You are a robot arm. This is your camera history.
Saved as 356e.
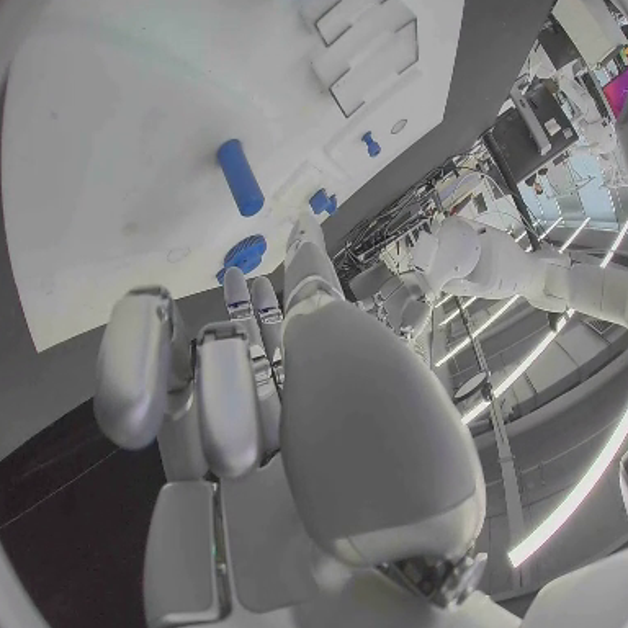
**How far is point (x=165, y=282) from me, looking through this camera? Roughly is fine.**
0.21 metres.

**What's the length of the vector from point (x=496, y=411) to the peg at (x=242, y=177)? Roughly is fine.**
3.12 metres.

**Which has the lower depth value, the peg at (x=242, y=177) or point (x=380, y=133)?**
The peg at (x=242, y=177).

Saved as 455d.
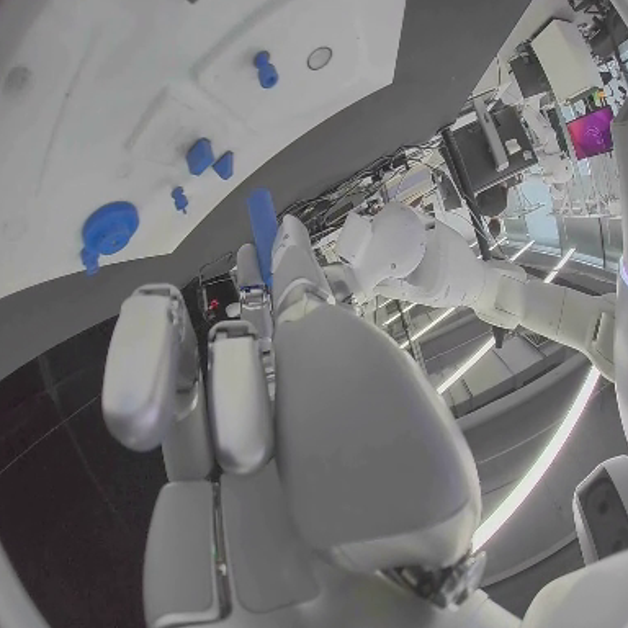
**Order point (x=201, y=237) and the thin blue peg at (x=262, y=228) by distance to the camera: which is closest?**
The thin blue peg at (x=262, y=228).

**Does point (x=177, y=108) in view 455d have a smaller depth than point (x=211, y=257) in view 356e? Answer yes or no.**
Yes.

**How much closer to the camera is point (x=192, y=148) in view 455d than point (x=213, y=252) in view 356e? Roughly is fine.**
0.08 metres.

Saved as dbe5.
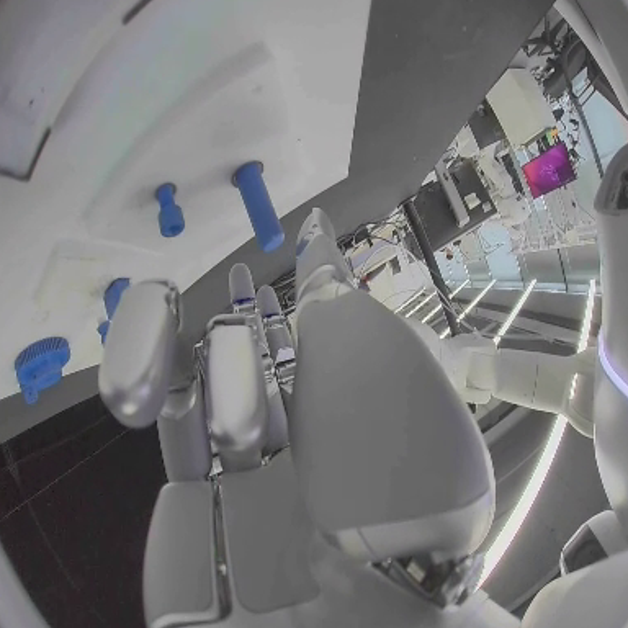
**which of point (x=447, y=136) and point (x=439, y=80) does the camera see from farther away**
Point (x=447, y=136).

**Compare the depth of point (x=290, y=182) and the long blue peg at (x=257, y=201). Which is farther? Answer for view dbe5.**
Point (x=290, y=182).

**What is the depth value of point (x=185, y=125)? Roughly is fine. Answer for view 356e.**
0.10 metres.

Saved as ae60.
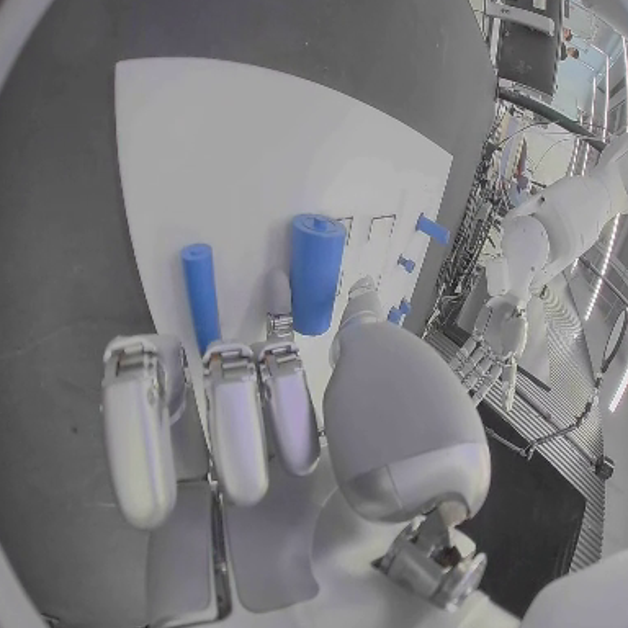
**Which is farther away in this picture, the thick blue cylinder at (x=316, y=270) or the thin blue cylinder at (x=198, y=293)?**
The thick blue cylinder.

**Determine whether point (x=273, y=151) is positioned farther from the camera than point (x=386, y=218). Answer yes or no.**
No.

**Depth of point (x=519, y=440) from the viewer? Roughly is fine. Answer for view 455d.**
1.79 metres.

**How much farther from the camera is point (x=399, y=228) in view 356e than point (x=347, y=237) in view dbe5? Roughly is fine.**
0.18 metres.

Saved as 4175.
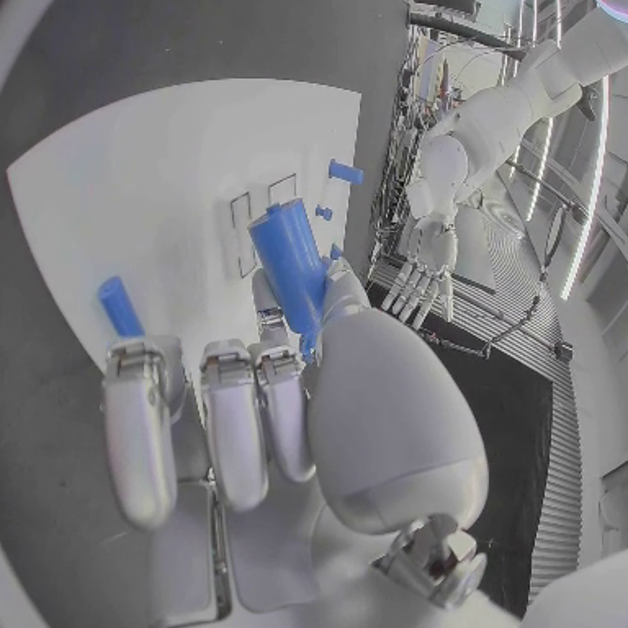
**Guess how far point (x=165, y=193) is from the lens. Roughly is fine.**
0.11 metres.

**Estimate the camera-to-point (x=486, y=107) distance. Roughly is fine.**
0.23 metres.

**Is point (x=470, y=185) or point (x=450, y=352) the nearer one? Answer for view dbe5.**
Point (x=450, y=352).

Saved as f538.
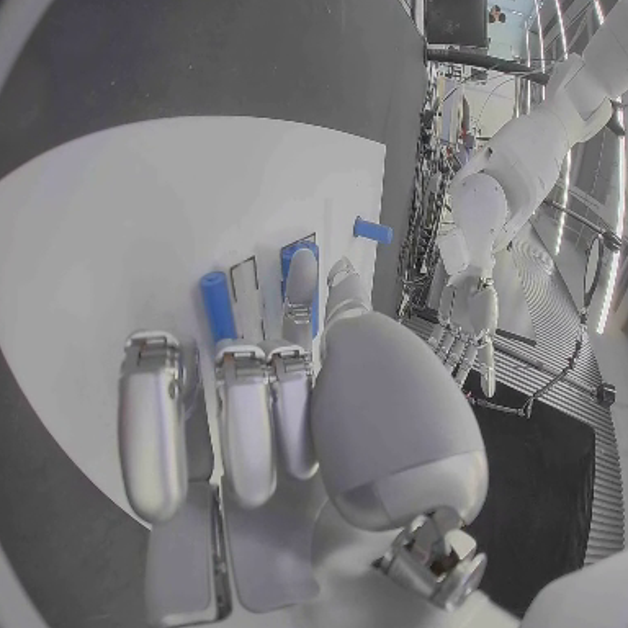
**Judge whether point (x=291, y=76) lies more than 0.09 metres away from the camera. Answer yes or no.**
Yes.

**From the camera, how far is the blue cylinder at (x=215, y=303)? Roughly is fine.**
0.11 metres.

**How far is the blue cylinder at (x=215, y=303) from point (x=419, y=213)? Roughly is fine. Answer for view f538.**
0.61 metres.

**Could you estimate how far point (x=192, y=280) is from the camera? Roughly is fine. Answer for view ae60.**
0.09 metres.

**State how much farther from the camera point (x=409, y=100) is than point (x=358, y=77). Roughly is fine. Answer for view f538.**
0.14 metres.

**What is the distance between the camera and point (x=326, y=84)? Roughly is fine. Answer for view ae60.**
0.10 metres.

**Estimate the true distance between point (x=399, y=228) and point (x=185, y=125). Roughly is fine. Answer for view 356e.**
0.75 metres.

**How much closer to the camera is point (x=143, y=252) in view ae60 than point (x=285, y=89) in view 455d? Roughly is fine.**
0.07 metres.

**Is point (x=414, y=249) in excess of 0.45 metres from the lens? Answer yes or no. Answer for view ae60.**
No.

